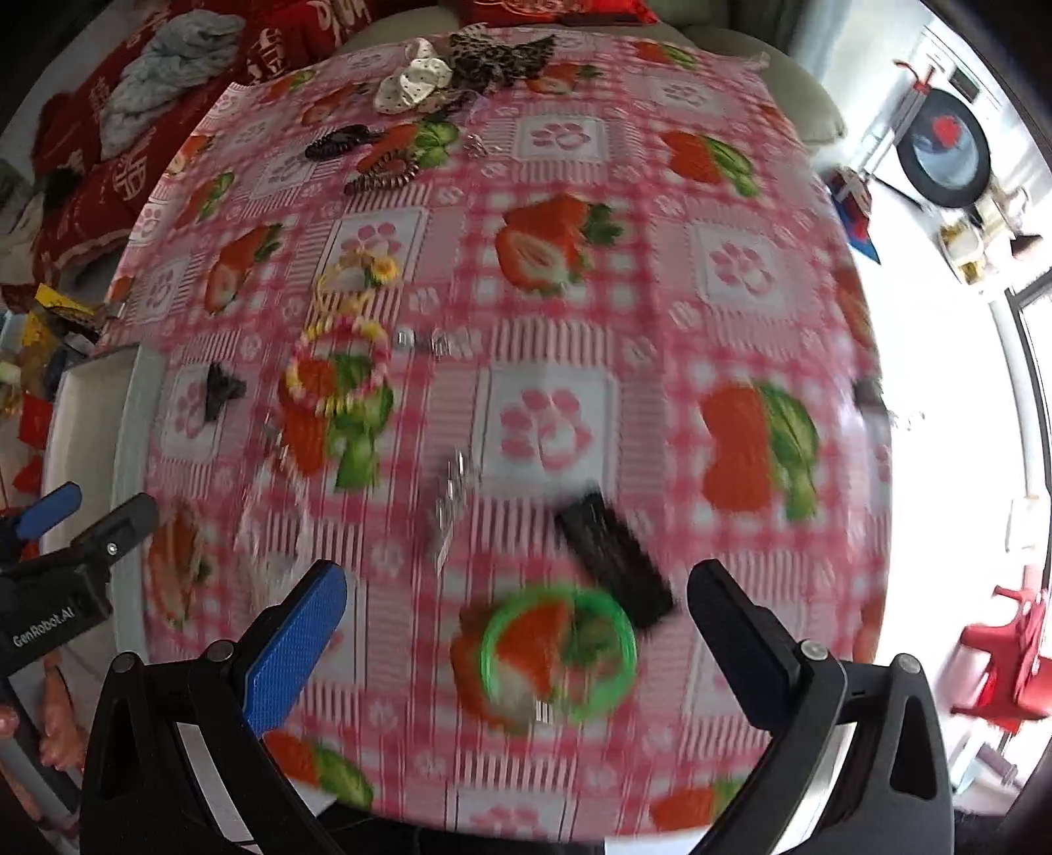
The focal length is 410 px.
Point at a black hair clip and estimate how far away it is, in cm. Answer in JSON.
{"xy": [615, 560], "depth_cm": 18.8}
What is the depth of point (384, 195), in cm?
24.9
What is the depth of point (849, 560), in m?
0.18
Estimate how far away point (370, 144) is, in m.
0.27
